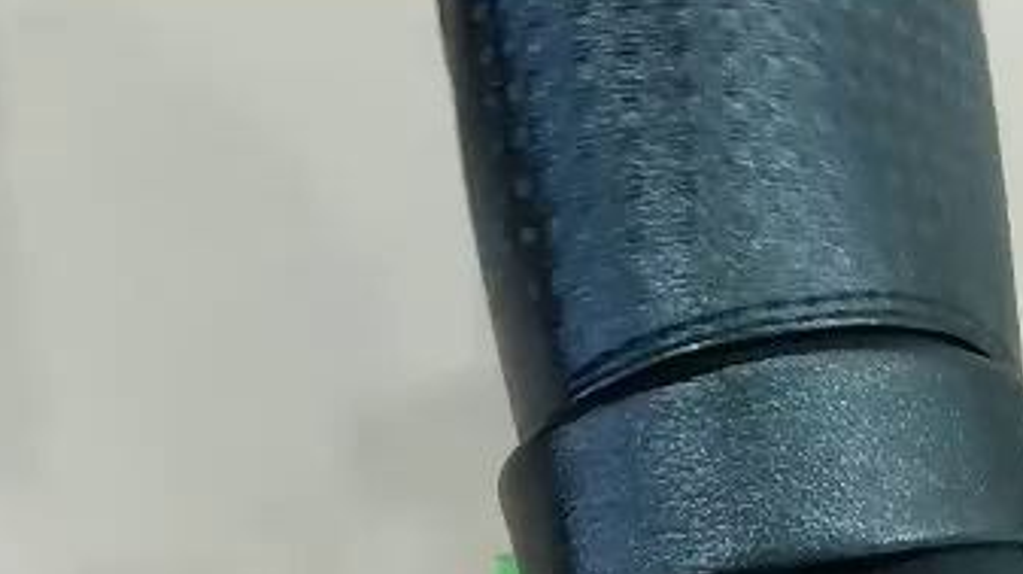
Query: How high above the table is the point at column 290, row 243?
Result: 0 inches
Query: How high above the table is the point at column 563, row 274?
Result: 7 inches
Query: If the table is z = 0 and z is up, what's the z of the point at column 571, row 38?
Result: 7 inches
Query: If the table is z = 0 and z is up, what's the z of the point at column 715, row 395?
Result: 8 inches
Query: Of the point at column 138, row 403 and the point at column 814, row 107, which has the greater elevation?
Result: the point at column 814, row 107
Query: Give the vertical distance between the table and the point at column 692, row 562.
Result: 8 inches
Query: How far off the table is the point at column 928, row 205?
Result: 7 inches
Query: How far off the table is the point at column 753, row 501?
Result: 8 inches
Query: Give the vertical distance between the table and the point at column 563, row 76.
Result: 7 inches
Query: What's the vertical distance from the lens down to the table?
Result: 12 inches
